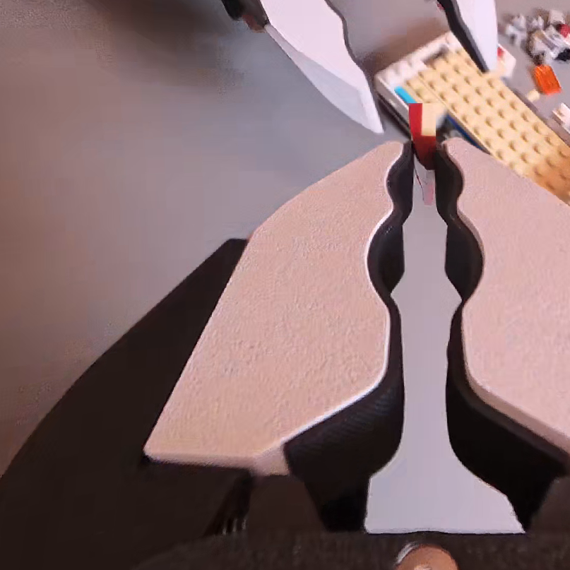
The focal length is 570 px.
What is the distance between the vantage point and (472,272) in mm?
90

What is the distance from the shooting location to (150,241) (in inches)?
10.63

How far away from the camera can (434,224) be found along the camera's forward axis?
0.253 meters

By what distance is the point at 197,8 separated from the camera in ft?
1.006

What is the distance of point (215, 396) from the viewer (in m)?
0.078

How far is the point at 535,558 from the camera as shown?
0.052m

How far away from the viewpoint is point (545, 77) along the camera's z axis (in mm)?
262

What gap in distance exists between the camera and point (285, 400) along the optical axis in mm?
75
